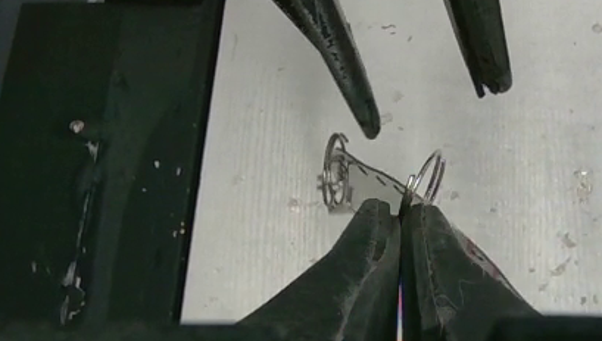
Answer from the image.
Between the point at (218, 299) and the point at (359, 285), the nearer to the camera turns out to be the point at (359, 285).
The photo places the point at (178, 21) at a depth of 16.9 inches.
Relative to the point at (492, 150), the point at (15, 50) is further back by 3.4 inches.
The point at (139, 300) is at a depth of 15.2 inches.
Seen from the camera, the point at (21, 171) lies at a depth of 16.7 inches.
